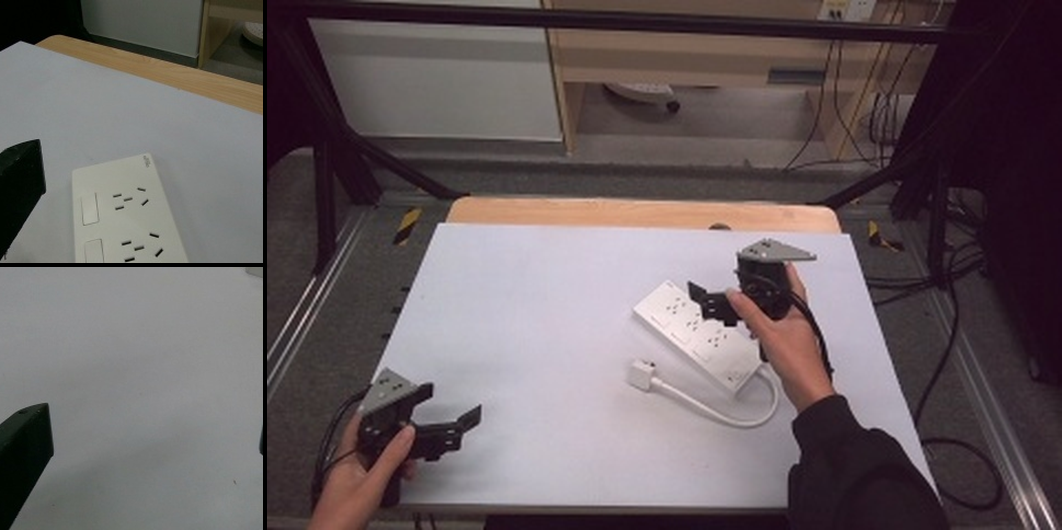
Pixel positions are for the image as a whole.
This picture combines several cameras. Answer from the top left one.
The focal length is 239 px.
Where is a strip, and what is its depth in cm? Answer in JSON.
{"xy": [130, 218], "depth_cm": 20.4}
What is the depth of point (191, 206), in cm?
23.3
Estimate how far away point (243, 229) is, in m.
0.213
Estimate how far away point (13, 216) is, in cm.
7.4
